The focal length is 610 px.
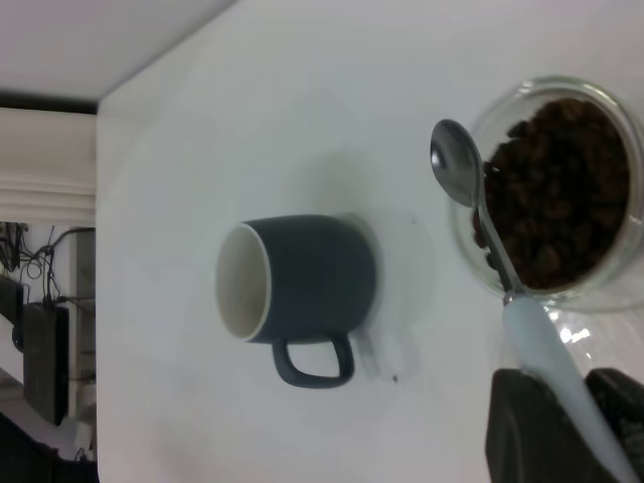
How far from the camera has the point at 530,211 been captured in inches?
10.13

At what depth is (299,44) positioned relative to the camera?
0.508 meters

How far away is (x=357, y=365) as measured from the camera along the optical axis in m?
0.443

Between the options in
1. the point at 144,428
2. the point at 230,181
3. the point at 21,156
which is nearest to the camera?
the point at 230,181

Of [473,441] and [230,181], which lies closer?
[473,441]

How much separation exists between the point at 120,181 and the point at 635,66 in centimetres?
72.0

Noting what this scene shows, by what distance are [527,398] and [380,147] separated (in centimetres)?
33.1

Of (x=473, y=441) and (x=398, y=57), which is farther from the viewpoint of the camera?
(x=398, y=57)

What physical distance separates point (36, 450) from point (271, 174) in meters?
2.037

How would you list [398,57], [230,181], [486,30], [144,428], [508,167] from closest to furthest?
[508,167] < [486,30] < [398,57] < [230,181] < [144,428]

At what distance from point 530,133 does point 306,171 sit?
0.259 m

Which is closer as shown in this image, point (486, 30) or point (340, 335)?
point (486, 30)

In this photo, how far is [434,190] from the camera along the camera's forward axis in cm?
38.4

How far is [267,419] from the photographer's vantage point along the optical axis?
1.786 feet

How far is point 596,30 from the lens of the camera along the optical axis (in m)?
0.301

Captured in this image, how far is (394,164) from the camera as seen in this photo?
1.356ft

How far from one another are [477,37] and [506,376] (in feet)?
0.945

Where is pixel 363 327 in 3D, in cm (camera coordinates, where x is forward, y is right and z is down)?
(43.7, 3.3, 5.8)

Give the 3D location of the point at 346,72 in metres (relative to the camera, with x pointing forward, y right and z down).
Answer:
(0.457, 0.022, -0.130)

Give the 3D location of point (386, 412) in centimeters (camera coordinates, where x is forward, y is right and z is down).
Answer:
(41.9, 4.8, 11.3)

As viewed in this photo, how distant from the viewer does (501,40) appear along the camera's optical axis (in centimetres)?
34.6

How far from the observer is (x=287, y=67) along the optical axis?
522 millimetres

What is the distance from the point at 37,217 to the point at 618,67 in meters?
0.873
